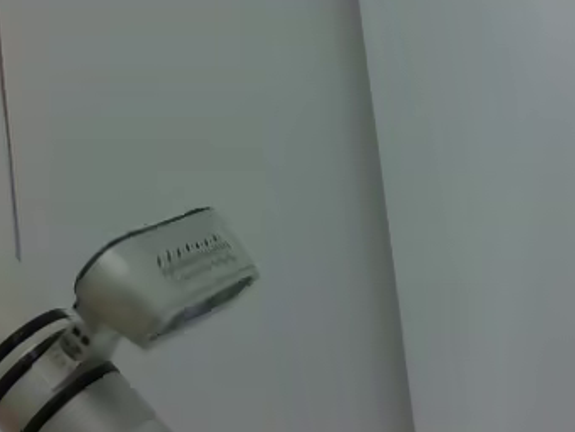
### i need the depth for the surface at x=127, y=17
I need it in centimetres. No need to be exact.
Looking through the camera, the surface at x=127, y=17 is about 87 cm away.

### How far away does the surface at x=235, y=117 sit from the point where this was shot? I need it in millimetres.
The distance between the lens and the surface at x=235, y=117 is 896 mm.

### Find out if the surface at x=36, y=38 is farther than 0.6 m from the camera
yes

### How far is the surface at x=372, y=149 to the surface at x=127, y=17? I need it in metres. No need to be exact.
The actual distance between the surface at x=372, y=149 and the surface at x=127, y=17 is close to 0.25 m.

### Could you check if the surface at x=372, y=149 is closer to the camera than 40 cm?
no

